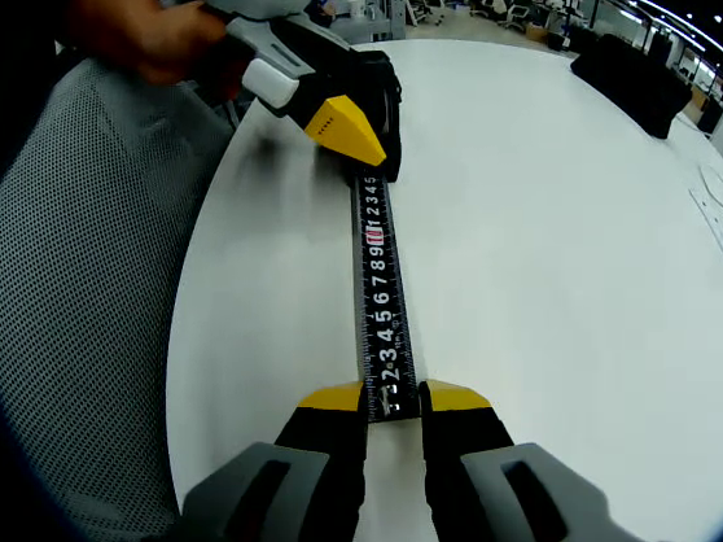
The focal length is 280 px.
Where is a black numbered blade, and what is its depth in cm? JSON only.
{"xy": [385, 353], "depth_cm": 11.8}
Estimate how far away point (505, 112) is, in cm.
25.5
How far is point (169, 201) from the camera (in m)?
0.187
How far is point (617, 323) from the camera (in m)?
0.130
